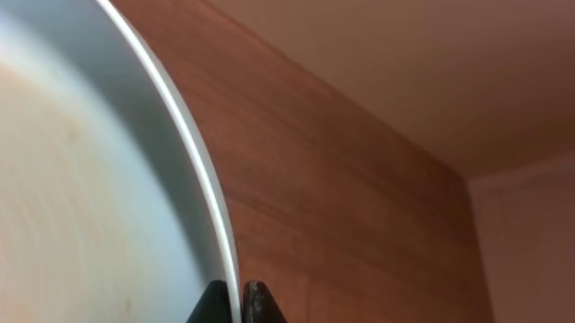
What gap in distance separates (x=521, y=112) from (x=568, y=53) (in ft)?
0.44

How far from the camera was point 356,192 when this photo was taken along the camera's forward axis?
0.64 meters

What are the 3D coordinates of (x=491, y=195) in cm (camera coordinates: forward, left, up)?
(90.0, -37.0, -6.0)

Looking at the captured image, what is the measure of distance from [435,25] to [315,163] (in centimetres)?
22.1

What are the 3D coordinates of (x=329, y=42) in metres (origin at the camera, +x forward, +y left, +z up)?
(0.597, -0.053, 0.154)

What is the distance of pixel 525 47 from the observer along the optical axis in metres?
0.61

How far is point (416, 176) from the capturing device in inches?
31.32

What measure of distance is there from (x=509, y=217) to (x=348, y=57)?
455 mm

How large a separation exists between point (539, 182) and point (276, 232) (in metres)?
0.56

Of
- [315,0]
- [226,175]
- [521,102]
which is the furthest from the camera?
[521,102]

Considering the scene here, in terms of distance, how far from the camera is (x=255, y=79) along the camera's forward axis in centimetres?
55.9

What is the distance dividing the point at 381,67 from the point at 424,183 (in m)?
0.25

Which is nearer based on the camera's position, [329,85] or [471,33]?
[471,33]

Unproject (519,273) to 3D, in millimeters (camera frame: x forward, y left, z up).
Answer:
(824, -380, -184)

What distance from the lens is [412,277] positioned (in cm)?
68.0

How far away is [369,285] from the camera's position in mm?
597

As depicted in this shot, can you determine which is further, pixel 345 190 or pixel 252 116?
pixel 345 190

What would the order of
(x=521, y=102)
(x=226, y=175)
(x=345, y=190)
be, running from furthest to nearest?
(x=521, y=102) > (x=345, y=190) > (x=226, y=175)

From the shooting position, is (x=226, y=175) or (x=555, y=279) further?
(x=555, y=279)

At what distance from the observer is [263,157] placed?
524 mm

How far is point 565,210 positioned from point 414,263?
0.989 feet

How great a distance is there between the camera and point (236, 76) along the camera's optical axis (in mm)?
535

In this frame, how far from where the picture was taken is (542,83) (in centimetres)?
67.2
